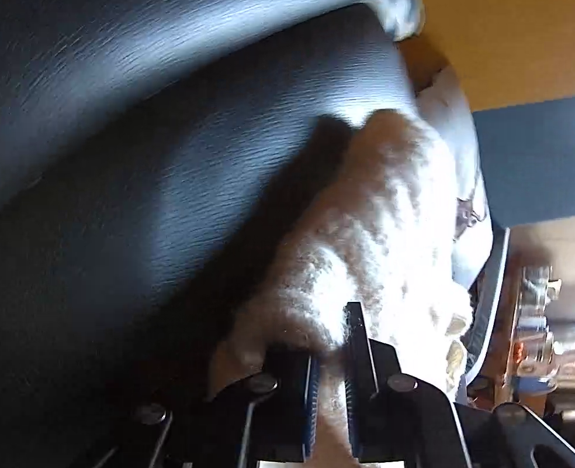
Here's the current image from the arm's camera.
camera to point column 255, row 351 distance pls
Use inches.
Around 4.0 inches.
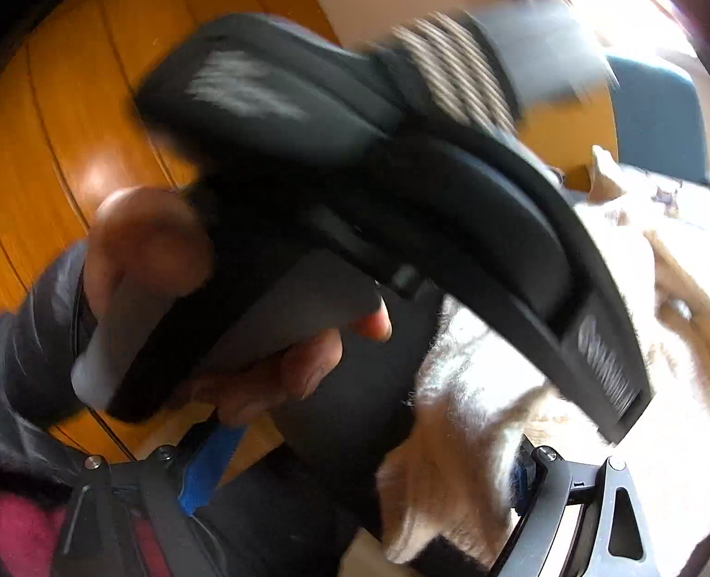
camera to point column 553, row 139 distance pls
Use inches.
Around 28.3 inches.
